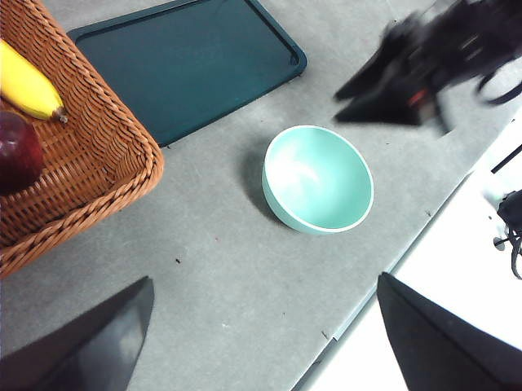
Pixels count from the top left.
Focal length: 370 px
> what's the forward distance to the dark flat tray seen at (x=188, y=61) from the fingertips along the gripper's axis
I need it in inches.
Around 14.3 in forward.
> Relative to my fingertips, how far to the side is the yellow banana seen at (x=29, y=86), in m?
0.199 m left, more or less.
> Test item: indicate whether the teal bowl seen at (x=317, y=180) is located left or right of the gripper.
It's right for the teal bowl seen at (x=317, y=180).
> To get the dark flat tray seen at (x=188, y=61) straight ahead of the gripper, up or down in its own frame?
Shift up.
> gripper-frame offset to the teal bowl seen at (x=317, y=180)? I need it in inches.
Go 2.3 in right, 2.6 in down and 12.4 in forward.
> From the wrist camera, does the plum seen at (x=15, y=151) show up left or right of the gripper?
Looks like left.
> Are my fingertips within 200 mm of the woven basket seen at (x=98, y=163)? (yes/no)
no
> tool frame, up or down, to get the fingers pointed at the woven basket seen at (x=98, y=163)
It's down.
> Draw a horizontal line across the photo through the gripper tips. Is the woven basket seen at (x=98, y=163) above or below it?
The woven basket seen at (x=98, y=163) appears above the gripper tips in the photo.
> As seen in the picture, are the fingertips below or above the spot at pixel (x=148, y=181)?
The fingertips appear below the spot at pixel (x=148, y=181) in the picture.
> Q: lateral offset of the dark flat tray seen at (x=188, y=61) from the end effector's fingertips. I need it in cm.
From here, 9.4 cm left.
